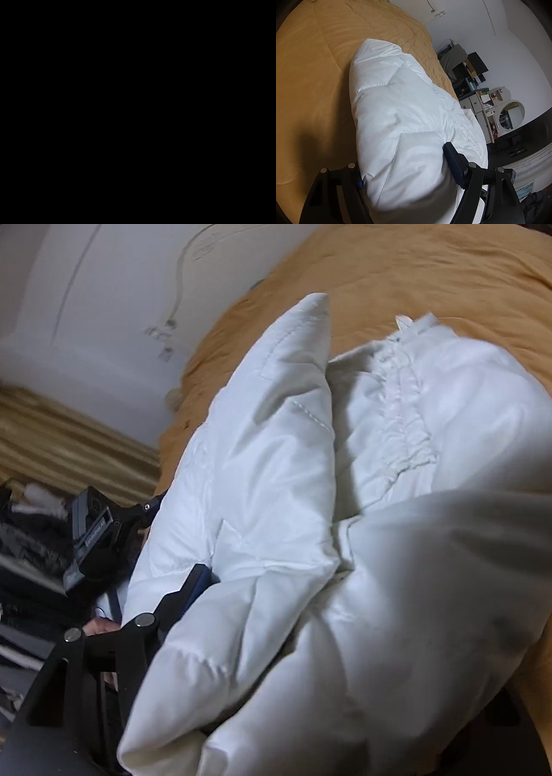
the white quilted puffer jacket seen at 396,112 compared to the spot at 477,41, nearer ... the white quilted puffer jacket seen at 396,112
the spot at 392,129 depth (from camera) ... 8.7cm
the spot at 479,78 to the white quilted puffer jacket seen at 396,112 straight line ... 204.7cm
the spot at 421,153 camera depth ... 8.4cm
the spot at 474,42 observed depth ... 152.0cm
